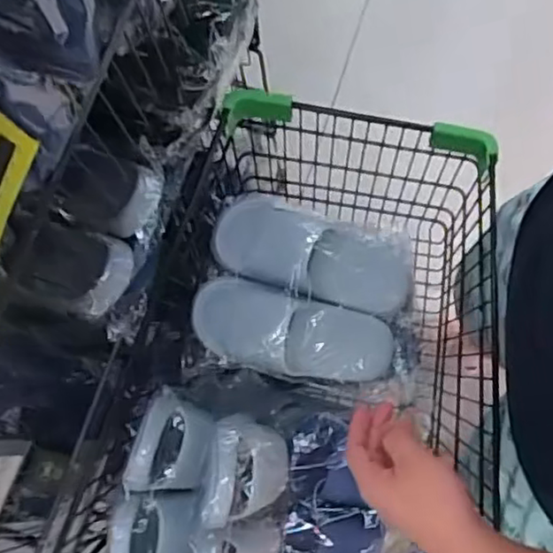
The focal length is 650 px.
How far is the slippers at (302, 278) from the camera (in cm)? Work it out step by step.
Edge pixels: (195, 295), (399, 349)
True size ~ 28.4 cm
Apparent size = sqrt((399 - 195)**2 + (349 - 295)**2) = 211 px
Distance = focal length * true size / apparent size = 650 * 28.4 / 211 = 87.5 cm
